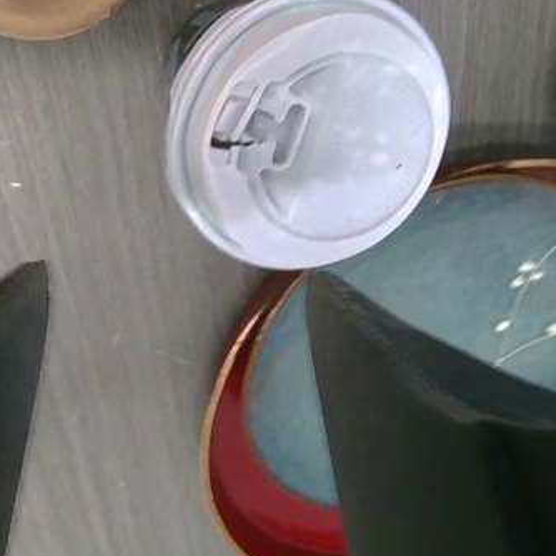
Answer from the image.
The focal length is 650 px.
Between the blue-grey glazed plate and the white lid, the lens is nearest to the white lid.
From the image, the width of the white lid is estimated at 8.7cm.
